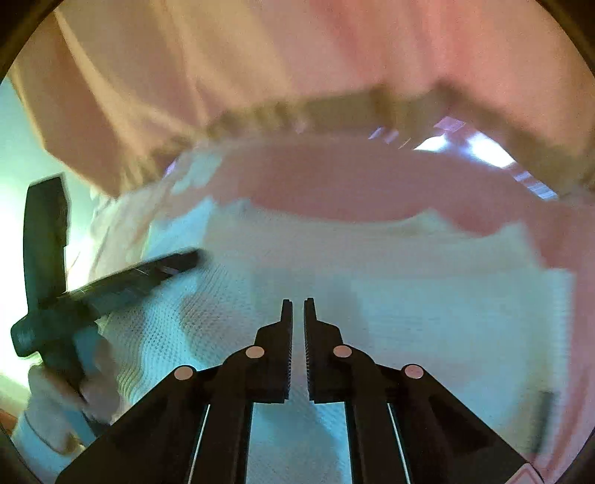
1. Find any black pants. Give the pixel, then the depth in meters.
I don't see any black pants in this image.
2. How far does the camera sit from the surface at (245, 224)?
0.231 m.
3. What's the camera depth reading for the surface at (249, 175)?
0.281 m.
